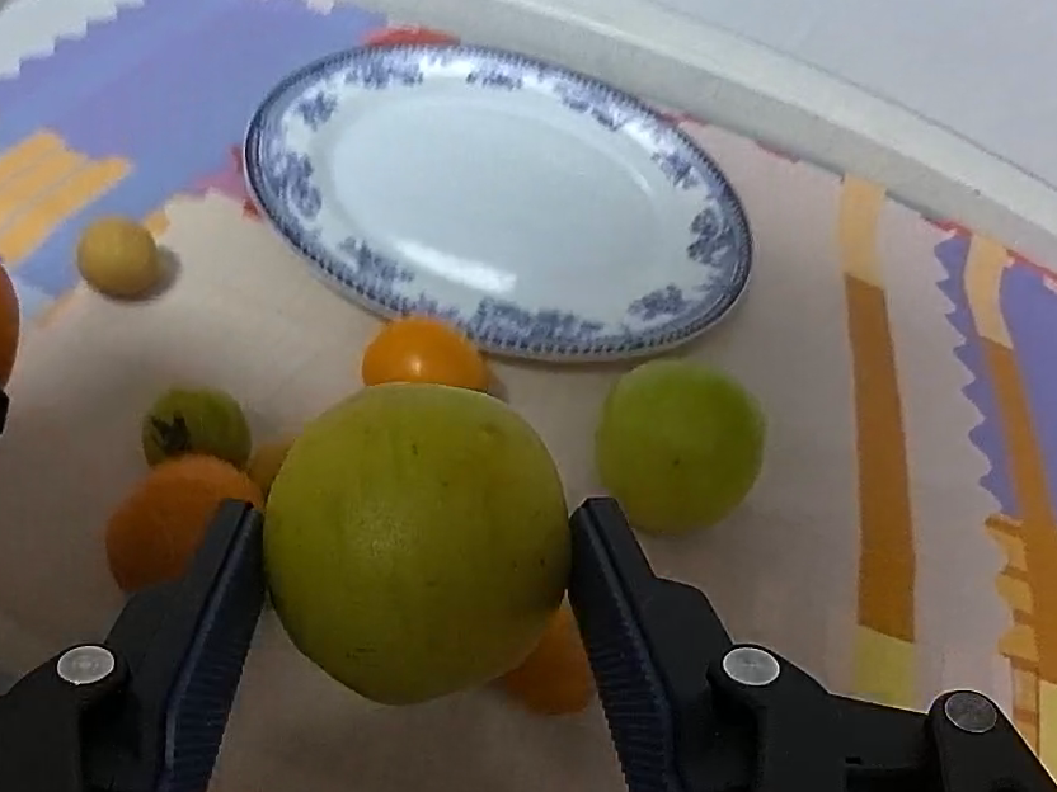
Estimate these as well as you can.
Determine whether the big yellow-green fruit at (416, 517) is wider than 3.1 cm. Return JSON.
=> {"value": true}
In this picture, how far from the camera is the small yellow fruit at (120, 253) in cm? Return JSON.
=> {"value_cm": 24.4}
